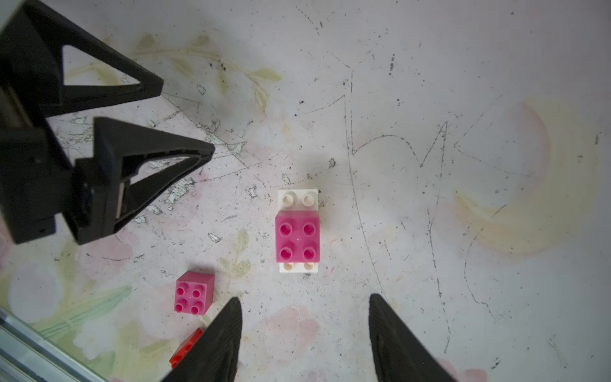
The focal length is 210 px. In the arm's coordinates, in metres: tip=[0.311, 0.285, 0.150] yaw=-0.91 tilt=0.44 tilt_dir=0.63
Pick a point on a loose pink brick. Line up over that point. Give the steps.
Loose pink brick: at (193, 293)
Spot straight below the gripper: (302, 264)
Offset right in the image ≈ -0.108 m
Offset up in the image ≈ -0.051 m
Image right, in the arm's axes = (cos(yaw), sin(yaw)) = (cos(-0.91), sin(-0.91)) = (0.614, -0.790)
Image up, in the arm's axes = (-sin(yaw), cos(yaw)) = (0.790, 0.614)
Move = offset right × image right + offset up × image up = -0.108 × (0.614, -0.790) + (-0.051) × (0.790, 0.614) = (-0.107, 0.054) m
Goal = tip + move = (0.311, 0.285) + (-0.107, 0.054) = (0.204, 0.339) m
Length of the move = √((-0.107)² + 0.054²) = 0.120 m
Lined up before moving (within 0.02 m)? 0.120 ≥ 0.02, so no
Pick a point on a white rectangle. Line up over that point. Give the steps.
White rectangle: at (298, 197)
Spot straight below the gripper: (302, 264)
Offset right in the image ≈ -0.003 m
Offset up in the image ≈ 0.042 m
Image right, in the arm's axes = (cos(yaw), sin(yaw)) = (cos(-0.91), sin(-0.91)) = (0.614, -0.790)
Image up, in the arm's axes = (-sin(yaw), cos(yaw)) = (0.790, 0.614)
Move = offset right × image right + offset up × image up = -0.003 × (0.614, -0.790) + 0.042 × (0.790, 0.614) = (0.031, 0.028) m
Goal = tip + move = (0.311, 0.285) + (0.031, 0.028) = (0.342, 0.313) m
Length of the move = √(0.031² + 0.028²) = 0.042 m
Lined up before moving (within 0.02 m)? 0.042 ≥ 0.02, so no
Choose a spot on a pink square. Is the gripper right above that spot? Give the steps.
Pink square: at (297, 237)
Spot straight below the gripper: (302, 264)
Offset right in the image ≈ -0.004 m
Offset up in the image ≈ 0.017 m
Image right, in the arm's axes = (cos(yaw), sin(yaw)) = (cos(-0.91), sin(-0.91)) = (0.614, -0.790)
Image up, in the arm's axes = (-sin(yaw), cos(yaw)) = (0.790, 0.614)
Move = offset right × image right + offset up × image up = -0.004 × (0.614, -0.790) + 0.017 × (0.790, 0.614) = (0.011, 0.014) m
Goal = tip + move = (0.311, 0.285) + (0.011, 0.014) = (0.322, 0.299) m
Length of the move = √(0.011² + 0.014²) = 0.018 m
Lined up (within 0.02 m)? 0.018 < 0.02, so yes
